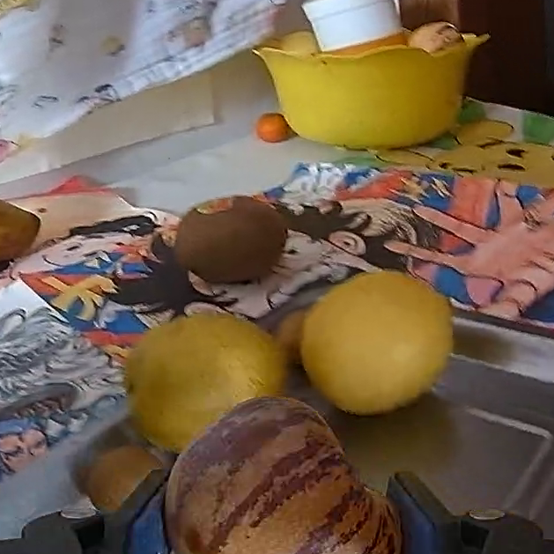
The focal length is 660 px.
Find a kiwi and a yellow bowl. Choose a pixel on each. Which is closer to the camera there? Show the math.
Kiwi: at (229, 240), depth: about 36.2 cm
Yellow bowl: at (390, 96), depth: about 53.1 cm
Comparison: 36.2 < 53.1
Closer to the camera: kiwi
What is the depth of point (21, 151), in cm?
49.6
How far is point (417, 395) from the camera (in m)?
0.252
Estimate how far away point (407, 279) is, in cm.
25.8
